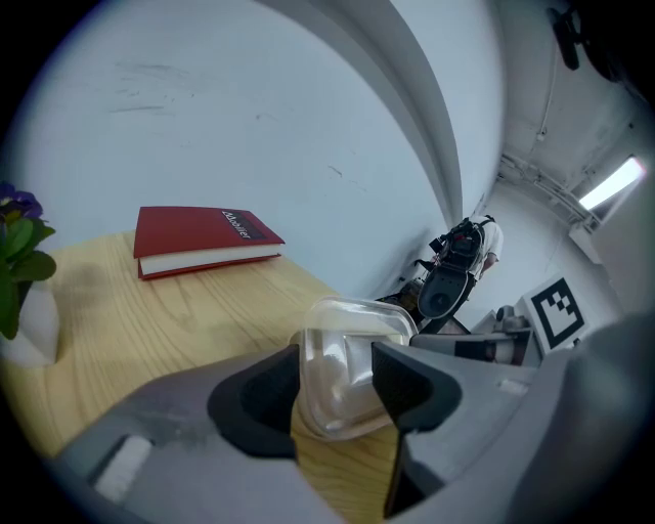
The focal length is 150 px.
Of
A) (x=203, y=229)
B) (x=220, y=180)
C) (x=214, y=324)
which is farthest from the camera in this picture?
(x=220, y=180)

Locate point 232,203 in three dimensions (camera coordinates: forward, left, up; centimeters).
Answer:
(37.4, 27.7, 17.4)

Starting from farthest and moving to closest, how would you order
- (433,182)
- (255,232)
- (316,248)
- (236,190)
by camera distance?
(433,182) → (316,248) → (236,190) → (255,232)

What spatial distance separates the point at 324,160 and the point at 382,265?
97.7 cm

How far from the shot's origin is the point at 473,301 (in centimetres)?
245.6

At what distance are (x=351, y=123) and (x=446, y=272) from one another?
4.108 feet

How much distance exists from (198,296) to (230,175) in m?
0.335

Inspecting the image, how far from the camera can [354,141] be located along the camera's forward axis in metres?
0.466

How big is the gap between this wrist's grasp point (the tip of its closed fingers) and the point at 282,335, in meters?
0.111

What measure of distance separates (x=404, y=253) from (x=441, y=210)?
2.088 ft

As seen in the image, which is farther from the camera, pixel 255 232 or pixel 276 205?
pixel 276 205

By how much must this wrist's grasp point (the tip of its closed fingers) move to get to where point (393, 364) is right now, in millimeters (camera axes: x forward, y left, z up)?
(-43, -24, 2)

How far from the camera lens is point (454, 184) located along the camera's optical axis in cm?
95.5

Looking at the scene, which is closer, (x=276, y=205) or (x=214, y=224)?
(x=214, y=224)

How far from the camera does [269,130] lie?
1.026ft

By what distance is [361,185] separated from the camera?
61.4 cm

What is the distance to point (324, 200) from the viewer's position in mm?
557

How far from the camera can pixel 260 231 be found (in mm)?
289

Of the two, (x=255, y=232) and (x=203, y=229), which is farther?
(x=255, y=232)

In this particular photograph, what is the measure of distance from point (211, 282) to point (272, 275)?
0.108m

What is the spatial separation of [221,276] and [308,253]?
1.559 feet

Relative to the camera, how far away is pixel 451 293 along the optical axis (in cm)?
102.6

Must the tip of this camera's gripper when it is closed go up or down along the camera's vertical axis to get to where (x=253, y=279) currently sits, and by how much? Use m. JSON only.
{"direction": "up", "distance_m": 0.028}

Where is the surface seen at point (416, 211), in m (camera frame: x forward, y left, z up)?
(1.036, -0.636, 0.402)

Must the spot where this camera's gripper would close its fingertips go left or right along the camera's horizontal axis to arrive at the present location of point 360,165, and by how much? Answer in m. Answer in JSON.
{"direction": "right", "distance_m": 0.110}

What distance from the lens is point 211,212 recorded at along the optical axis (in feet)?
0.851

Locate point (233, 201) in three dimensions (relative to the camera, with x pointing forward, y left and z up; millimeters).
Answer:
(372, 273, 179)
